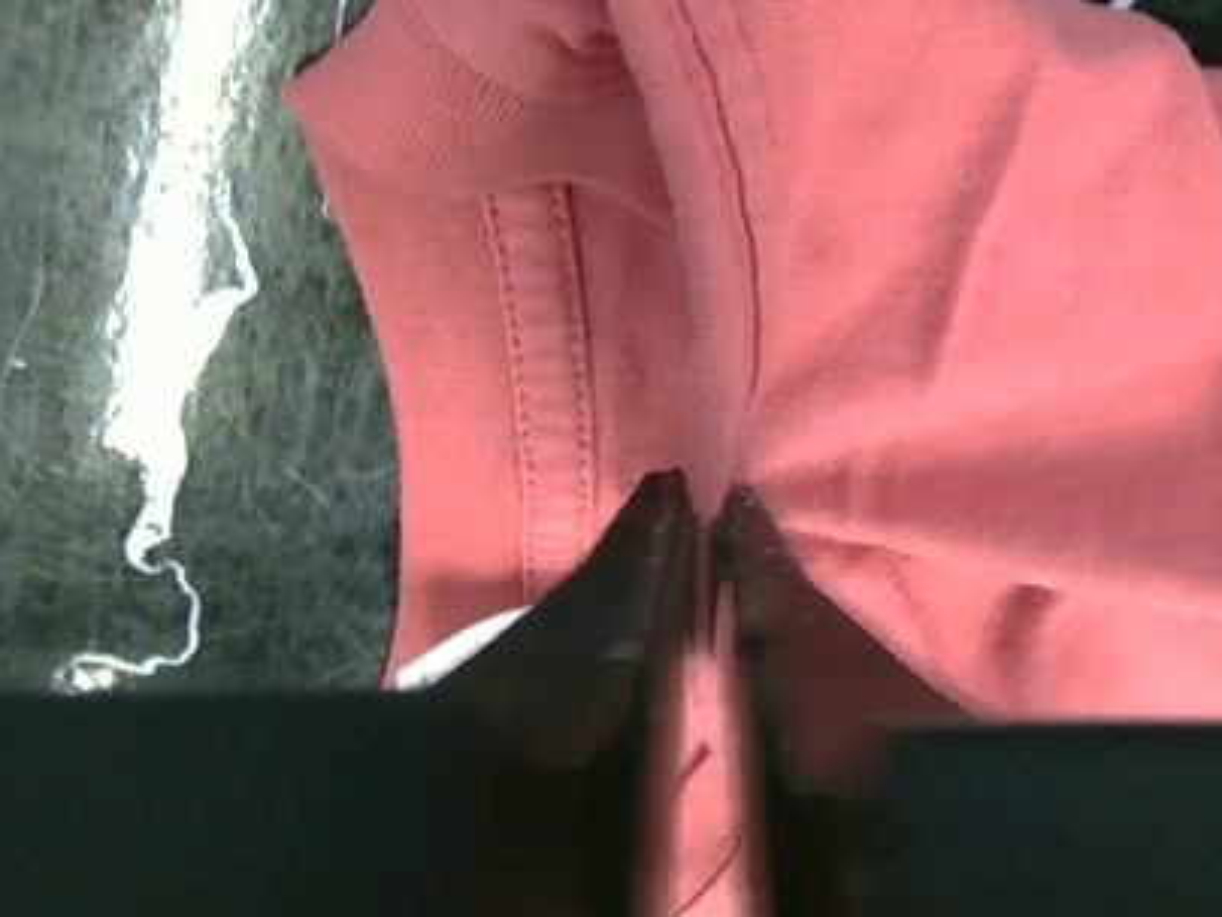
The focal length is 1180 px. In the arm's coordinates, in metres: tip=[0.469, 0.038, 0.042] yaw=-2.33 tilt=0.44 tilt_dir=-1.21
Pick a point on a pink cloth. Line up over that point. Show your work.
Pink cloth: at (1163, 385)
Where the gripper would land: (684, 439)
Error right in the picture ≈ 0.065 m
Error up in the picture ≈ 0.008 m
Picture right, in the arm's axes = (cos(yaw), sin(yaw)) = (cos(-2.33), sin(-2.33)) = (-0.688, -0.725)
Picture up, in the arm's axes = (-sin(yaw), cos(yaw)) = (0.725, -0.688)
Move = error right * picture right + error up * picture up = 0.065 * (-0.688, -0.725) + 0.008 * (0.725, -0.688) = (-0.039, -0.053) m
Goal = tip + move = (0.469, 0.038) + (-0.039, -0.053) = (0.430, -0.015) m
Length of the move = sqrt((-0.039)^2 + (-0.053)^2) = 0.066 m
Lined up already (within 0.02 m)? 0.066 >= 0.02, so no
